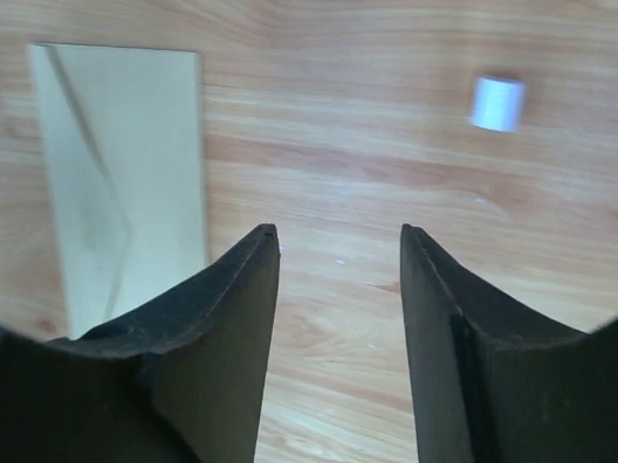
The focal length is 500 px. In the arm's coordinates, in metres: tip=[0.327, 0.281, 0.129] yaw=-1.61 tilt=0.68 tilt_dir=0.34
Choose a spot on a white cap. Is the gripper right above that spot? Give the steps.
White cap: pixel (499, 94)
Spot straight below the gripper: (393, 161)
Gap right in the picture ~ 0.049 m
Gap up in the picture ~ 0.036 m
Picture right, in the arm's axes = (cos(yaw), sin(yaw)) = (cos(-1.61), sin(-1.61)) = (-0.039, -0.999)
Picture up, in the arm's axes = (-sin(yaw), cos(yaw)) = (0.999, -0.039)
Move = gap right * picture right + gap up * picture up = 0.049 * (-0.039, -0.999) + 0.036 * (0.999, -0.039) = (0.034, -0.050) m
New position = tip + move = (0.327, 0.281) + (0.034, -0.050) = (0.361, 0.231) m
Length of the move = sqrt(0.034**2 + (-0.050)**2) = 0.060 m
Lined up (within 0.02 m)? 0.060 >= 0.02, so no
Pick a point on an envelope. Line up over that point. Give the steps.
Envelope: pixel (117, 94)
Spot straight below the gripper: (393, 161)
Gap right in the picture ~ -0.158 m
Gap up in the picture ~ 0.033 m
Picture right, in the arm's axes = (cos(yaw), sin(yaw)) = (cos(-1.61), sin(-1.61)) = (-0.039, -0.999)
Picture up, in the arm's axes = (-sin(yaw), cos(yaw)) = (0.999, -0.039)
Move = gap right * picture right + gap up * picture up = -0.158 * (-0.039, -0.999) + 0.033 * (0.999, -0.039) = (0.039, 0.157) m
New position = tip + move = (0.327, 0.281) + (0.039, 0.157) = (0.366, 0.438) m
Length of the move = sqrt(0.039**2 + 0.157**2) = 0.162 m
Already lined up (within 0.02 m)? 0.162 >= 0.02, so no
